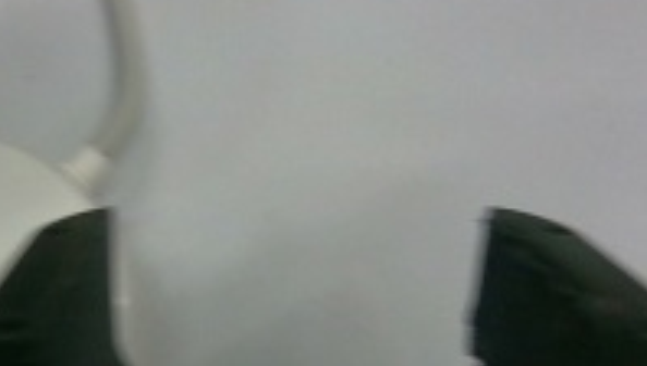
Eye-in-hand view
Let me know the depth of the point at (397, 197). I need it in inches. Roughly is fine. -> 8
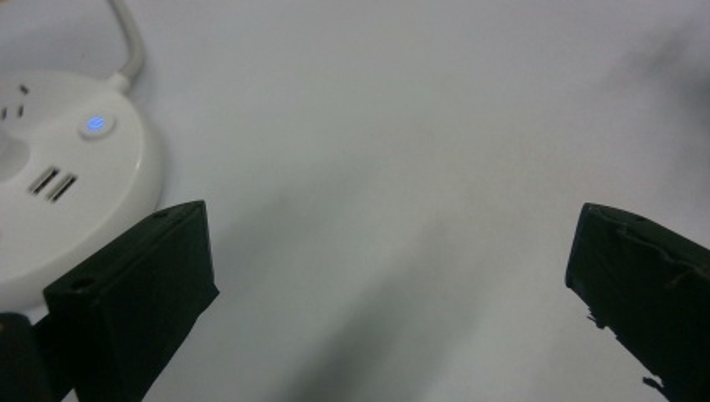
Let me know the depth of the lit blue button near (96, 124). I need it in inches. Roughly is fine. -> 7
